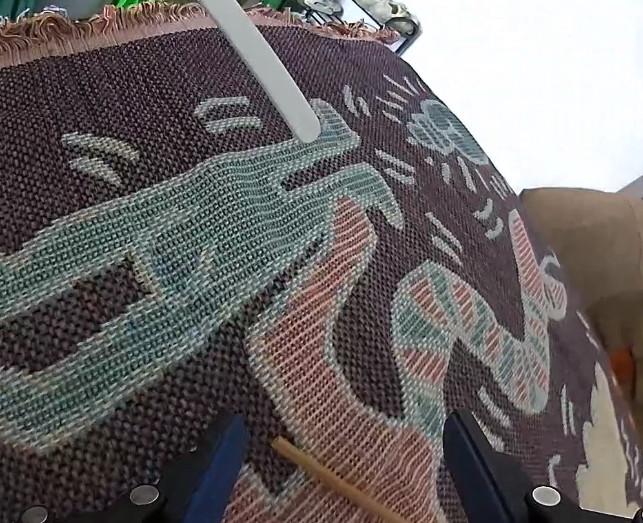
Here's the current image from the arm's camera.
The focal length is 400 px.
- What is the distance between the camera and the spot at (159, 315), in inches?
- ~4.7in.
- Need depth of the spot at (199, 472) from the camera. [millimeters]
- ~75mm.
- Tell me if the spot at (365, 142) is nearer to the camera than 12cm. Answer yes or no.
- No.
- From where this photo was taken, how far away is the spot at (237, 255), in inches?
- ~5.8in.
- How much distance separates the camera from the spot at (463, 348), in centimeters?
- ~18.9cm.
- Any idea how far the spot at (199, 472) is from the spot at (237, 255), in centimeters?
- ~8.6cm.
